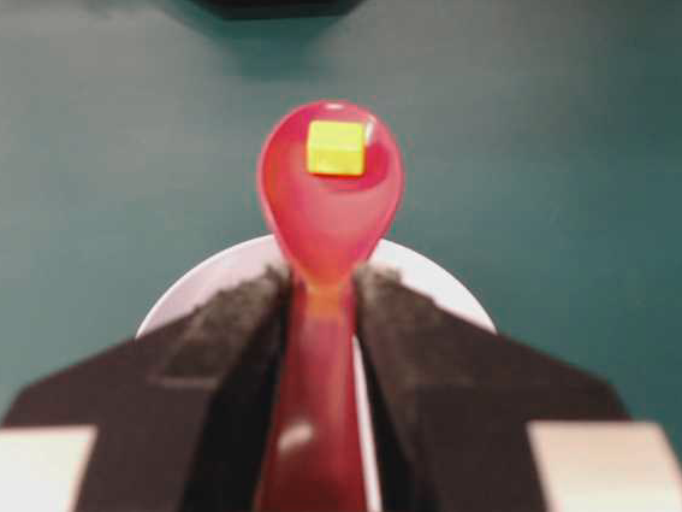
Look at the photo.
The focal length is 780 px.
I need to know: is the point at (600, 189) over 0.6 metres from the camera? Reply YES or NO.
NO.
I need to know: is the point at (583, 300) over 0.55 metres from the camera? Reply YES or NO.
NO.
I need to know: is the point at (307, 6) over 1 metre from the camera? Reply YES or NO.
NO.
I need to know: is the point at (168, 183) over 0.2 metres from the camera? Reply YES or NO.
YES.
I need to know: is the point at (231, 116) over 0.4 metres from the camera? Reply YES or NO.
YES.
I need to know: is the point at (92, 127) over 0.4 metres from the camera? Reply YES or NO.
YES.
